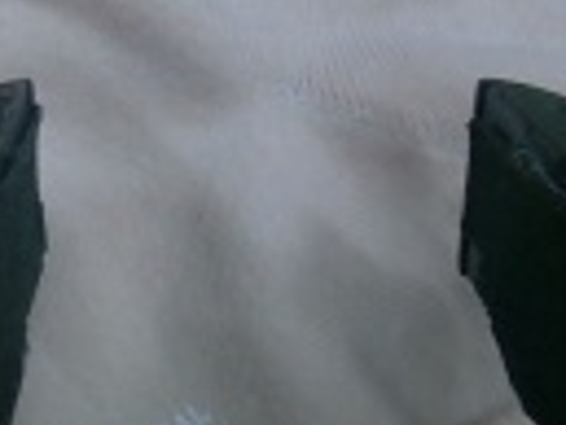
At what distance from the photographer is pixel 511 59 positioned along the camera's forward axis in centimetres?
12.8

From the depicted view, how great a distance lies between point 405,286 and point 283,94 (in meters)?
0.028

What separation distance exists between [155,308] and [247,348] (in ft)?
0.038

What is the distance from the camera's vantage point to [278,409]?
0.110 m

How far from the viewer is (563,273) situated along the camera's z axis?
83 mm

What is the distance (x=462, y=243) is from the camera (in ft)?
0.383

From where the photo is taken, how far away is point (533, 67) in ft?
0.409

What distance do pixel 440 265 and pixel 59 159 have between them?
48 mm

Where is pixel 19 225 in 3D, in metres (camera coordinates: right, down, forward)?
(-0.024, 0.001, 0.085)

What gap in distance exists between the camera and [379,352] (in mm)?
114

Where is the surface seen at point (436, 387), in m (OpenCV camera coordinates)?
(0.017, 0.020, 0.114)

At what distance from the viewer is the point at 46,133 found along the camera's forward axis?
4.63 inches

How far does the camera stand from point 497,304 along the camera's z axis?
0.318 feet

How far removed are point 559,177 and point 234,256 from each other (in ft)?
0.142

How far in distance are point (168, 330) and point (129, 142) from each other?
0.96 inches

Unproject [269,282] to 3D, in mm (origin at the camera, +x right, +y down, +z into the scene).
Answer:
(-2, 8, 115)

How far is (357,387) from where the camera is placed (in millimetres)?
113

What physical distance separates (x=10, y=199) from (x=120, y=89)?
0.143 feet
